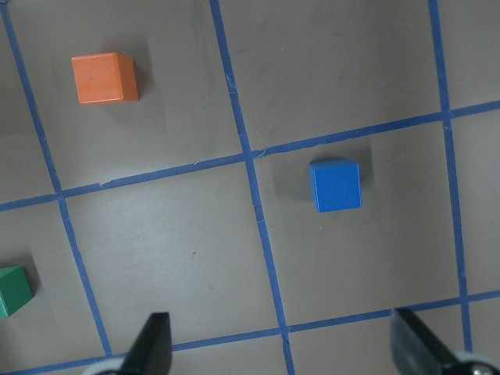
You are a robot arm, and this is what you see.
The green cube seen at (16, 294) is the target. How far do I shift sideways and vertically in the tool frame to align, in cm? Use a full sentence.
Aligning the claw with the green cube seen at (16, 294) in the gripper frame takes 31.4cm to the left and 11.3cm down.
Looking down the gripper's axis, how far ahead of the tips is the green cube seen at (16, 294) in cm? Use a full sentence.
In the gripper's forward direction, the gap from the tips to the green cube seen at (16, 294) measures 29.2cm.
